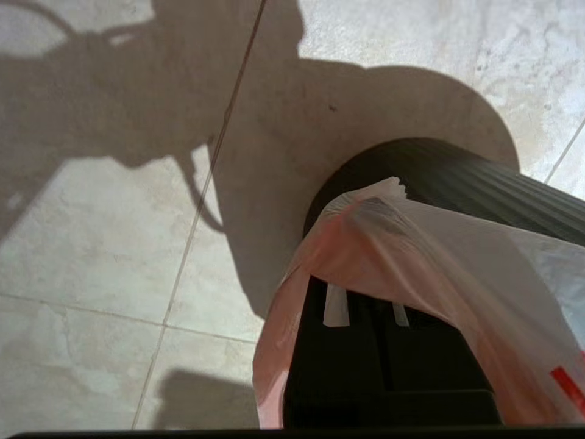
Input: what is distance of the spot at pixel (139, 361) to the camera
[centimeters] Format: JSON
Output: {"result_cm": 41.6}
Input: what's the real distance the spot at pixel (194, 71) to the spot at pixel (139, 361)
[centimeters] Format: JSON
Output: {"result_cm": 29.4}
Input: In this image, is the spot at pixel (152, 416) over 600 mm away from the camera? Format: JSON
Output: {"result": false}
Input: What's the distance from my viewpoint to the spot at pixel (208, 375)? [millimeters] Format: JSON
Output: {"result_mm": 434}
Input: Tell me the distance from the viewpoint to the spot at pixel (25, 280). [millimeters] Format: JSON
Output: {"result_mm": 365}
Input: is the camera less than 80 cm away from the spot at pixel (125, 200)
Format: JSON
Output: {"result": true}
